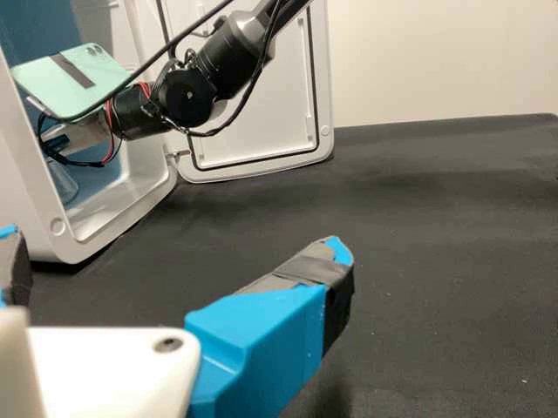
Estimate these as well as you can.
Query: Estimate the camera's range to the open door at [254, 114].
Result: 606 millimeters
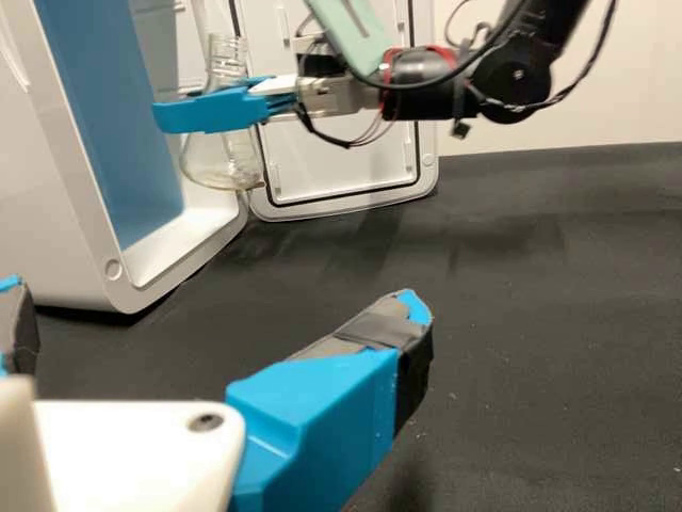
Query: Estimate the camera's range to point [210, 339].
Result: 404 millimeters
